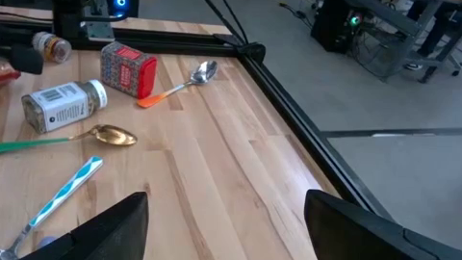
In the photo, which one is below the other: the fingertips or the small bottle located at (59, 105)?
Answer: the fingertips
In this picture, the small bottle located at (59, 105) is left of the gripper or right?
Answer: left
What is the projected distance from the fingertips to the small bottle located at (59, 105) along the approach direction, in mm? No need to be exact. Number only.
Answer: 320
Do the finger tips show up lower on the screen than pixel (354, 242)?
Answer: no
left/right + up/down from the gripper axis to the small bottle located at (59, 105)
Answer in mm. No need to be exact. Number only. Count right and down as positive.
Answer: [-207, 29]
